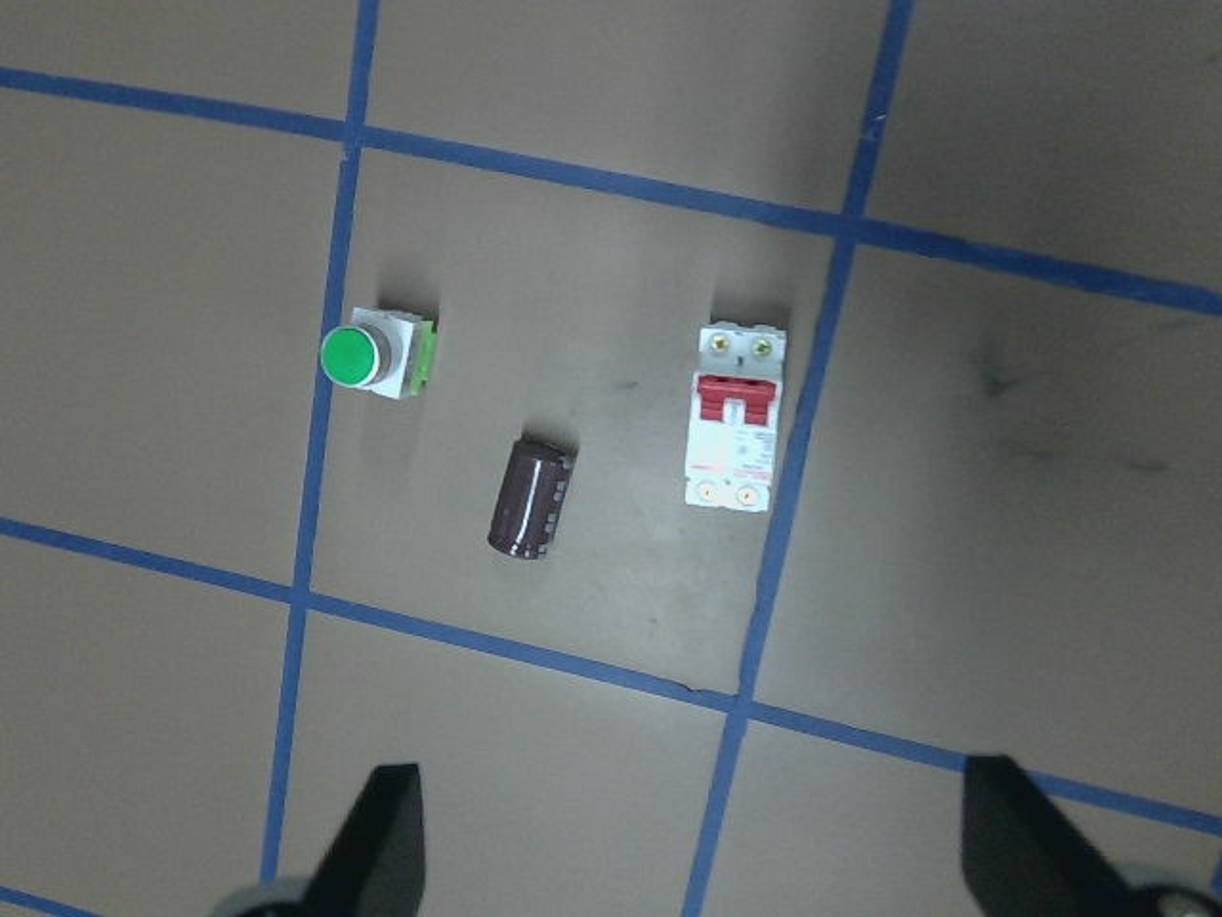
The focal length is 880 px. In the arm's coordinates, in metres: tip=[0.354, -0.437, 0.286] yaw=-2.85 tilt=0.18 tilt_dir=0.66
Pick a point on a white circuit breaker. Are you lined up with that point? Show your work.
White circuit breaker: pixel (739, 377)
Going straight down, the gripper lands at: (733, 499)
Error right in the image ~ 0.002 m
Error up in the image ~ 0.055 m
Image right, in the arm's axes = (cos(yaw), sin(yaw)) = (cos(-2.85), sin(-2.85)) = (-0.958, -0.287)
Image up, in the arm's axes = (-sin(yaw), cos(yaw)) = (0.287, -0.958)
Move = error right * image right + error up * image up = 0.002 * (-0.958, -0.287) + 0.055 * (0.287, -0.958) = (0.014, -0.053) m
Goal = tip + move = (0.354, -0.437) + (0.014, -0.053) = (0.368, -0.490) m
Length of the move = sqrt(0.014**2 + (-0.053)**2) = 0.055 m
Lined up (within 0.02 m)? 0.055 >= 0.02, so no
